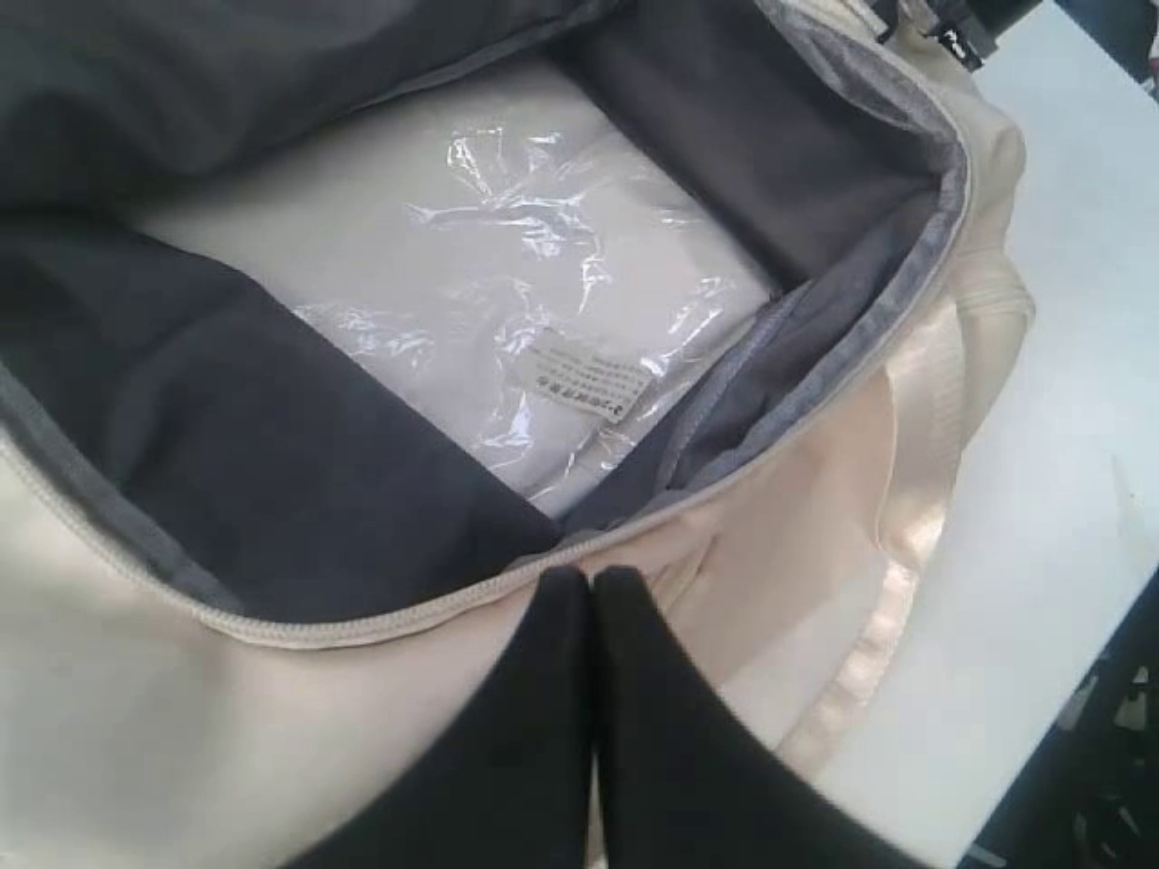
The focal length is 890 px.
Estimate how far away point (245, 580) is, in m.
0.207
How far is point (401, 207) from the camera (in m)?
0.356
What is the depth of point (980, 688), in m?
0.409
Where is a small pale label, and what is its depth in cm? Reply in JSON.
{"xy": [582, 379], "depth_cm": 33.5}
